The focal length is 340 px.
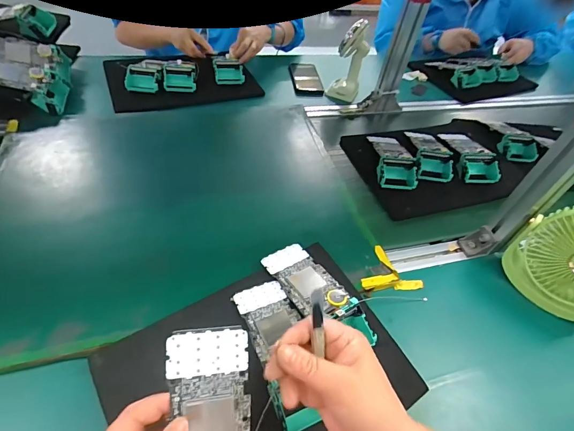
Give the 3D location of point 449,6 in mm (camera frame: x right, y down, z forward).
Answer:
(550, -708, 1154)

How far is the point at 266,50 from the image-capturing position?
1082mm

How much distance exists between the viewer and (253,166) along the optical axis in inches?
30.40

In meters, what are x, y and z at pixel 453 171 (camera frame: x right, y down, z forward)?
(0.344, -0.090, 0.705)

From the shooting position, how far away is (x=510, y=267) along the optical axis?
560mm

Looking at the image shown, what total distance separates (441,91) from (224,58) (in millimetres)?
639

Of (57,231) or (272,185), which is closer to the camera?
(57,231)

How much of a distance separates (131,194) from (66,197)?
0.112m

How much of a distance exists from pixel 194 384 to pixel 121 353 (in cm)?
17.1

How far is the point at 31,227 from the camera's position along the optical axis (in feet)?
1.912

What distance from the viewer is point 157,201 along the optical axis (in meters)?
0.717

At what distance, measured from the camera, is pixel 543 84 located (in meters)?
1.491

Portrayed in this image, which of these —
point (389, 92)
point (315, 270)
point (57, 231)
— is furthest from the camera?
point (389, 92)

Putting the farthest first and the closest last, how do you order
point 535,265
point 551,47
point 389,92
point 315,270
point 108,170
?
point 551,47 → point 389,92 → point 108,170 → point 535,265 → point 315,270

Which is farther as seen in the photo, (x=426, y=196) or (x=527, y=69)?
(x=527, y=69)

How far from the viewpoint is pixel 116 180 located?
0.685 metres

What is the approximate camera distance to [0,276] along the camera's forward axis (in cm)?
54.3

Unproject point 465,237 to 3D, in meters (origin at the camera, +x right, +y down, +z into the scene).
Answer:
(0.317, 0.039, 0.606)

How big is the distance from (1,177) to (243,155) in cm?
43.7

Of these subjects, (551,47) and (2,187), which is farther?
(551,47)

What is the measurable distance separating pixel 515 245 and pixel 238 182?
53.7 cm

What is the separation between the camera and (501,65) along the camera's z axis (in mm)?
1042

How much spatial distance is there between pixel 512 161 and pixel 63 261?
37.11 inches
